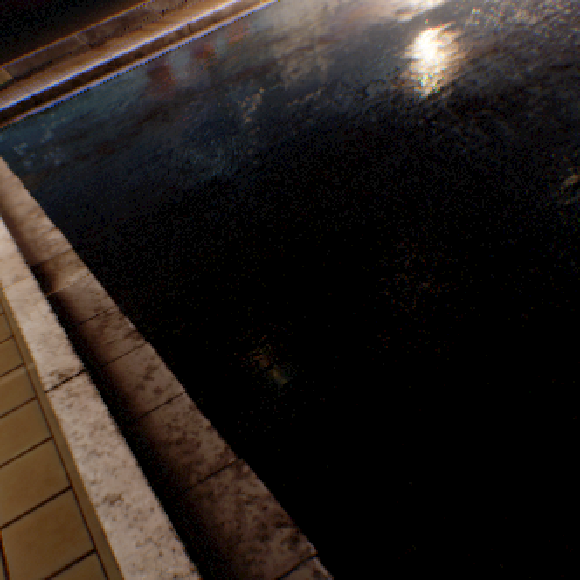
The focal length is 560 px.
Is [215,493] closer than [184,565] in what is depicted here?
No

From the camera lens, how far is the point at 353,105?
5.43 meters

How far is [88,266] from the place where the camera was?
4.09 m

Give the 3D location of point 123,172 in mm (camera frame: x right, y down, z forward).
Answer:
(-1708, -1179, 5575)

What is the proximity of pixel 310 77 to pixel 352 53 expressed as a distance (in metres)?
0.65

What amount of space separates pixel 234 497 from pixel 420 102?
396 centimetres

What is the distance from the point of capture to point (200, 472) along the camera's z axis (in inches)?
90.0

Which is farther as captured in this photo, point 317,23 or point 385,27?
point 317,23

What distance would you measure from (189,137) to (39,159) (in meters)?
2.20

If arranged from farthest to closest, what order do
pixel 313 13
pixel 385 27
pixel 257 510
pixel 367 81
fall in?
pixel 313 13 > pixel 385 27 > pixel 367 81 > pixel 257 510

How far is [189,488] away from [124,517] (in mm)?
358

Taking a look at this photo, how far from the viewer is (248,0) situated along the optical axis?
1062 cm

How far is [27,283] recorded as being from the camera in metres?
3.62

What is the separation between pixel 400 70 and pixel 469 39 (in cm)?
76

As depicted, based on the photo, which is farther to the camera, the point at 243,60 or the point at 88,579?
the point at 243,60

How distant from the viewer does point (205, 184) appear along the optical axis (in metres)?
4.81

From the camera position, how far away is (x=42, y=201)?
5471 mm

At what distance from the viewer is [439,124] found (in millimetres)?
4644

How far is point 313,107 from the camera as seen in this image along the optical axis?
5.67 metres

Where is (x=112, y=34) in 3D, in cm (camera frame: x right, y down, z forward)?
(-361, -507, 1128)

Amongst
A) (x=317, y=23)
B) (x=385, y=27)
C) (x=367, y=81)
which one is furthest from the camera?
(x=317, y=23)

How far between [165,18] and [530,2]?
737 centimetres

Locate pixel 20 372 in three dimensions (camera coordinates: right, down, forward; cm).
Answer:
(-147, 45, 279)
